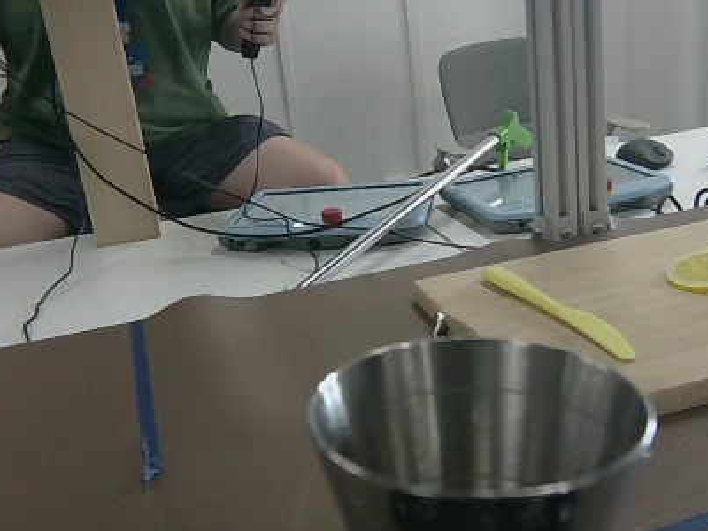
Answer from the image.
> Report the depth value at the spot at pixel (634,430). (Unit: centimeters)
19.8 centimeters.
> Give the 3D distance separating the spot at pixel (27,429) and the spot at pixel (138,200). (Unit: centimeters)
75.3 centimeters.
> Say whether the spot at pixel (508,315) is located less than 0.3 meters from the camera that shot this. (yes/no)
No.
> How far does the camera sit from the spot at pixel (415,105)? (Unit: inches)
108.4 inches.
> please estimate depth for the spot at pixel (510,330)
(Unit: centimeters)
55.2 centimeters.
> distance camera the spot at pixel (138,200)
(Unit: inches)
49.4 inches.
